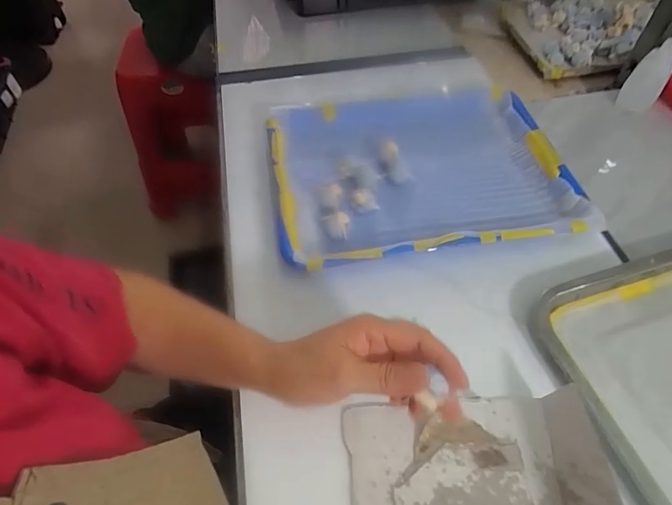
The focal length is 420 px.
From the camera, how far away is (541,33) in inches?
27.37

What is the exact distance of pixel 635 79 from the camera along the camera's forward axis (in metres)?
0.572

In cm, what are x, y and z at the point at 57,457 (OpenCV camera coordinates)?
(-13.4, 9.9, 20.1)

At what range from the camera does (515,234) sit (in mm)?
421

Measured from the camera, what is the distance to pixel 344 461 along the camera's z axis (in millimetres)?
328

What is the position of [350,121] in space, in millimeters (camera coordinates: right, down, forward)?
(19, -176, 561)

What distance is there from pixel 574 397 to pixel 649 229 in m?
0.263

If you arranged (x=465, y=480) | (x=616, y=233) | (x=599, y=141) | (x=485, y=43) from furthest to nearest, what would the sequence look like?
1. (x=485, y=43)
2. (x=599, y=141)
3. (x=616, y=233)
4. (x=465, y=480)

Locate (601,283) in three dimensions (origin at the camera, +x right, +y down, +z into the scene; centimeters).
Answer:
(25.9, 3.0, 40.7)

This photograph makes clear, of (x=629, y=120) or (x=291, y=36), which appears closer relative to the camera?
(x=629, y=120)

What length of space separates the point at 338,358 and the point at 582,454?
194mm

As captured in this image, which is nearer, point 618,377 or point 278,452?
point 278,452

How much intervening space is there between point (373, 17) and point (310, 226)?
20.59 inches

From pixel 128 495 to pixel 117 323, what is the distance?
0.149 meters

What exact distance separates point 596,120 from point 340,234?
0.396m

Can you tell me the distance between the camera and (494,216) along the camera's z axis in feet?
1.556

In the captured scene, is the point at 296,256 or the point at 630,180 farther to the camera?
the point at 630,180

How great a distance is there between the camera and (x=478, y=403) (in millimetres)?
350

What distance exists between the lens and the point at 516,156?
515 mm

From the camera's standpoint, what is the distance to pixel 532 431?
1.108 ft

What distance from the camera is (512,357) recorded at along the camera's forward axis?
0.376 meters

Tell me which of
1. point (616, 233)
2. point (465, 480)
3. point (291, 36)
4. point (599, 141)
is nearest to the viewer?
point (465, 480)

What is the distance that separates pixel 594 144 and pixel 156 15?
3.185ft
